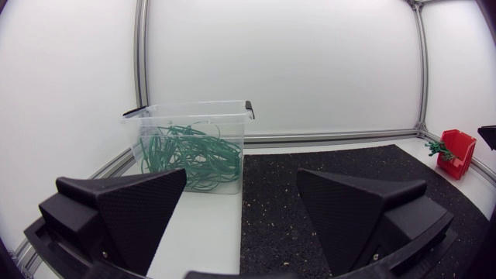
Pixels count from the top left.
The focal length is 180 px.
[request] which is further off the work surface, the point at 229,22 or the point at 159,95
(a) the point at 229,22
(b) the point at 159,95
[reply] a
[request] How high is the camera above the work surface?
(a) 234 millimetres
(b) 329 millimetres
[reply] a
